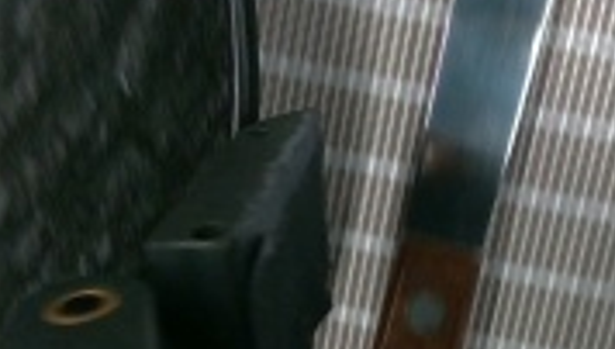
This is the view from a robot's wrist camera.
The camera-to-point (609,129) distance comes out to 4.4 inches.
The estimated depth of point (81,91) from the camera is 4.8 inches.
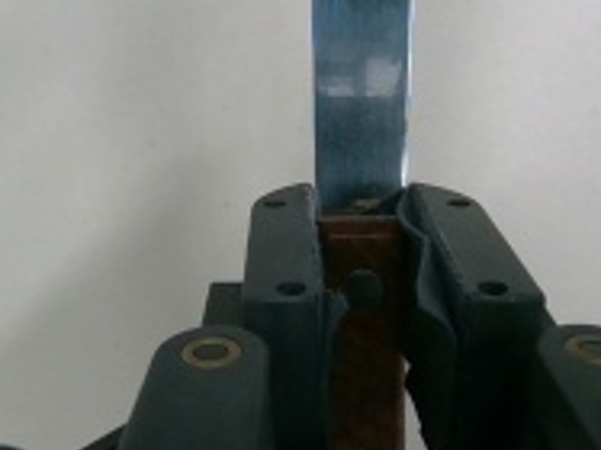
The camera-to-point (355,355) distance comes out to 3.8 inches.
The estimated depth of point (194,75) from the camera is 5.6 inches.
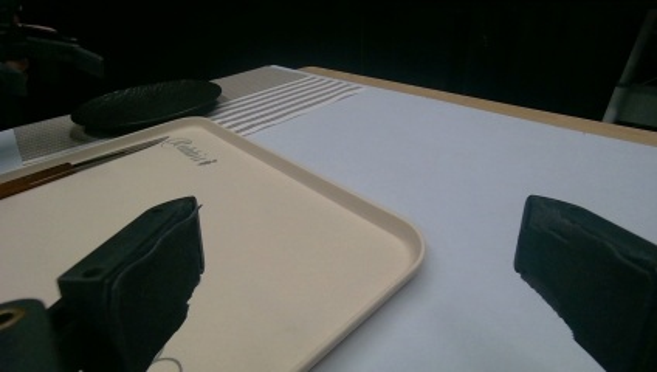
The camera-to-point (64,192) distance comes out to 12.7 inches.
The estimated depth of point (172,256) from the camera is 2.7 inches.
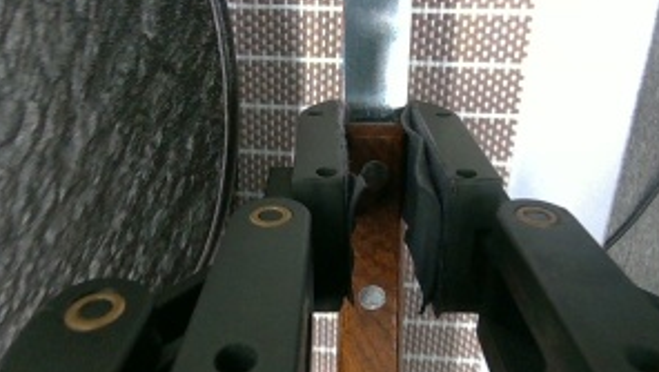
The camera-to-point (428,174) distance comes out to 3.5 inches.
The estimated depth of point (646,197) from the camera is 29.7 inches.
